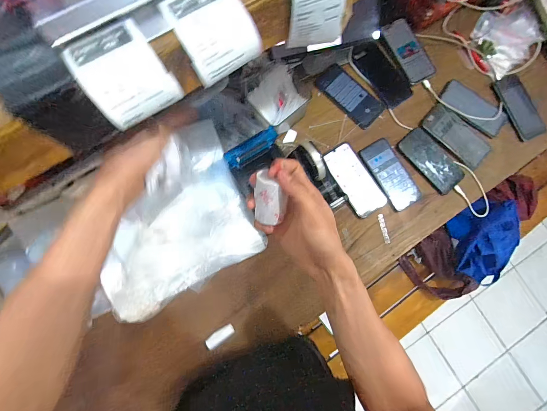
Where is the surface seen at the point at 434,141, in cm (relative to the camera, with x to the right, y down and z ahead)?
(37.9, -15.1, 61.3)

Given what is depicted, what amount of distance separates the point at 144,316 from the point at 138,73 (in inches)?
18.61

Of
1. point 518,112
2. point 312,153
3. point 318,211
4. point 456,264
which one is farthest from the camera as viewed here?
point 456,264

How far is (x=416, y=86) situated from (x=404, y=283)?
60.7cm

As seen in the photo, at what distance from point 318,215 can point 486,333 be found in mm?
1612

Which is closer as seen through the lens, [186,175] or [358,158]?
[186,175]

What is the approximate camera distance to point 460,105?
0.64 meters

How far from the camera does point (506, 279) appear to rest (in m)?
1.36

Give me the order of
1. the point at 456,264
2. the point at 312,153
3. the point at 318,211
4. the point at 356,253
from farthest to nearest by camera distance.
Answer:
the point at 456,264
the point at 356,253
the point at 312,153
the point at 318,211

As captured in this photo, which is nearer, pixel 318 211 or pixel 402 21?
pixel 318 211

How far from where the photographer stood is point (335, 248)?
303mm

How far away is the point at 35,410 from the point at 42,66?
0.27 m

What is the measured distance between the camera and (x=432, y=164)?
0.60m

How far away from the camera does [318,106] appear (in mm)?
627

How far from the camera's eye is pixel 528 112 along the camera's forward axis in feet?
2.08

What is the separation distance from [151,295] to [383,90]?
673mm

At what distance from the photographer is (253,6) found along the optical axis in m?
0.23

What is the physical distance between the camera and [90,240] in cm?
27.1

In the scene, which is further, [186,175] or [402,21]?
[402,21]

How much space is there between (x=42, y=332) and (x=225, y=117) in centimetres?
47.0

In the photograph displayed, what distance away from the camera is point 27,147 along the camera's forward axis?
0.23 m

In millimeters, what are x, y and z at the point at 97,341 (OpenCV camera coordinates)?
(-333, 258, 529)

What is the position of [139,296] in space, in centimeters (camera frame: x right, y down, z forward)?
(-25.4, 17.4, 52.7)
